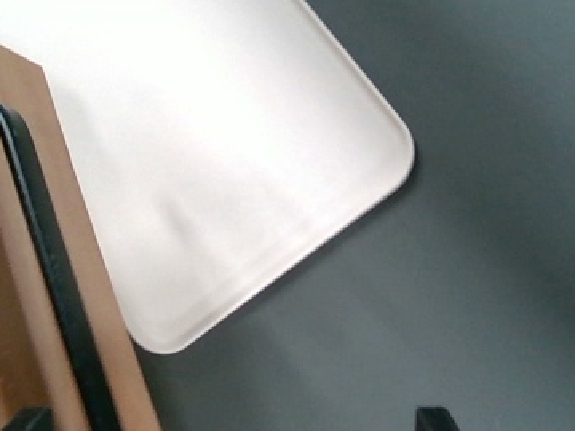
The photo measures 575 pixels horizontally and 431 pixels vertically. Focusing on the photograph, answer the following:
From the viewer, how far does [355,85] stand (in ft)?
1.557

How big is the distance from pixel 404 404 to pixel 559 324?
123 millimetres

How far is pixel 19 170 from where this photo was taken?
0.223 meters

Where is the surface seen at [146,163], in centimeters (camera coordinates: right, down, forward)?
(-11.7, -4.3, 50.5)

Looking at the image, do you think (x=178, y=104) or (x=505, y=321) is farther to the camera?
(x=178, y=104)

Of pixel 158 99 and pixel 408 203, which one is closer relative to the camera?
pixel 408 203

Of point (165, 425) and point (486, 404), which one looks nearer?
point (486, 404)

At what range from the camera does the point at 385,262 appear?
1.517ft

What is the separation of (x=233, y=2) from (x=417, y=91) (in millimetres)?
166

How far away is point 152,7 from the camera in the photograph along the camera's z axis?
1.678 feet

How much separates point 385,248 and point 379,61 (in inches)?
5.62

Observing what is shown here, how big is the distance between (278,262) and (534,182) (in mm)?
196

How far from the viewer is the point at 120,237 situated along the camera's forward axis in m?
0.506

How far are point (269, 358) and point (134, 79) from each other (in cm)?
25.5

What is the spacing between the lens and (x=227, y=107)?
0.494 metres

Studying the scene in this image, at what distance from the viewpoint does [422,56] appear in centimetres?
46.6

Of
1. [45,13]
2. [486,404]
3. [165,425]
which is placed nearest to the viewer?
[486,404]

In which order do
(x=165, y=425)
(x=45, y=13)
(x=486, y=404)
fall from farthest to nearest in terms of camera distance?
(x=45, y=13)
(x=165, y=425)
(x=486, y=404)

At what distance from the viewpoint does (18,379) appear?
8.33 inches

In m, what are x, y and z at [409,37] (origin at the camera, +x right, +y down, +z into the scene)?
(0.092, -0.135, 0.468)

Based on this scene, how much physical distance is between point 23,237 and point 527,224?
34.1cm

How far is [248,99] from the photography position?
1.610 ft

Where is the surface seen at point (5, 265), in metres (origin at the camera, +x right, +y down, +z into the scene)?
(-0.107, 0.019, 0.228)
